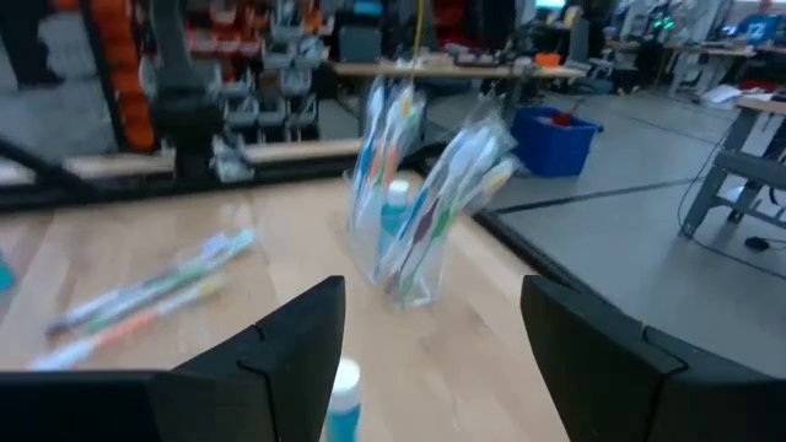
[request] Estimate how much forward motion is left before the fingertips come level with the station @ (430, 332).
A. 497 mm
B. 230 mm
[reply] B
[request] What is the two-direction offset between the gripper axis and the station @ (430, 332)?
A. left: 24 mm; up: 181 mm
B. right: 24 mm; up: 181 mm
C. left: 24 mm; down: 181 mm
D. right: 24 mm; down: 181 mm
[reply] D
